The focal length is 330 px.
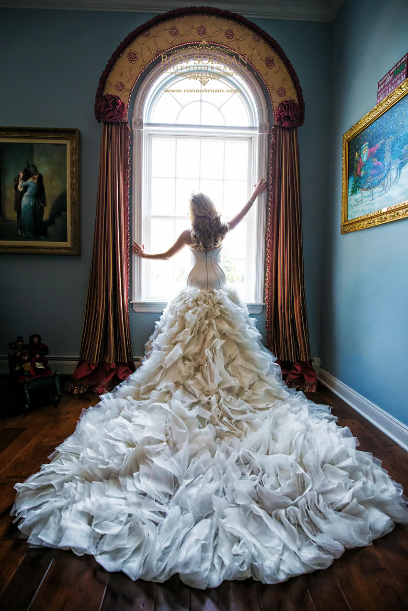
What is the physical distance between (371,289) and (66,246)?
2.75 m

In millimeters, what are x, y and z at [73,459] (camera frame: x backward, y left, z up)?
(-1687, 676, -797)

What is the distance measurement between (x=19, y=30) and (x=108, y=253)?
2.28m

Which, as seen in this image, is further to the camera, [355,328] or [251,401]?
[355,328]

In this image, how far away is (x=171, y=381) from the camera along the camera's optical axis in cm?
206

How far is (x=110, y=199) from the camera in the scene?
304 cm

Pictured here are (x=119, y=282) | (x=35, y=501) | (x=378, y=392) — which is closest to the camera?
(x=35, y=501)

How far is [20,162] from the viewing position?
3.16 metres

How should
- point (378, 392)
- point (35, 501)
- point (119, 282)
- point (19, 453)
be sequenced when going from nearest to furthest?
point (35, 501) → point (19, 453) → point (378, 392) → point (119, 282)

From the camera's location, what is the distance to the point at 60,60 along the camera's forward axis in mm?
3102

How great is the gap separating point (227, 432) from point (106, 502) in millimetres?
717

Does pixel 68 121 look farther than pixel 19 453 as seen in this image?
Yes

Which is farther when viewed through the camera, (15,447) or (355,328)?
(355,328)

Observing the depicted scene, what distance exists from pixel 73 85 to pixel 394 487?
3.97 m

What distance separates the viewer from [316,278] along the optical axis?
11.0ft

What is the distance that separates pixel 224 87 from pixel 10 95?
2073 mm

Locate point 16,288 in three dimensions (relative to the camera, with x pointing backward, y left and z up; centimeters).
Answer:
(-329, 189, 17)

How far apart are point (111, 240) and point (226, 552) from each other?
2.57 m

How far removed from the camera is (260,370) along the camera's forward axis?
7.14ft

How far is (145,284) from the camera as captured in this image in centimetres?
340

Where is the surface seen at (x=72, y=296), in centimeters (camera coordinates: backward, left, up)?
(-330, 133, 9)

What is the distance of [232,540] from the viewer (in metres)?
1.25

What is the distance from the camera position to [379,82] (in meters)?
2.35
